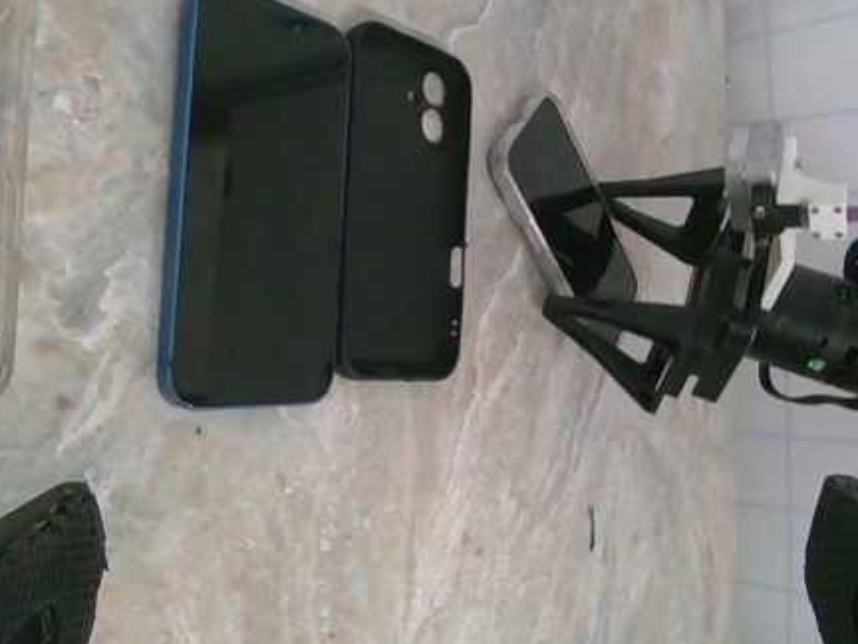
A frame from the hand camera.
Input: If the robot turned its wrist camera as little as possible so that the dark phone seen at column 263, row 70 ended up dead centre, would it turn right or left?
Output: left
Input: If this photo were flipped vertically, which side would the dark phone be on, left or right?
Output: left
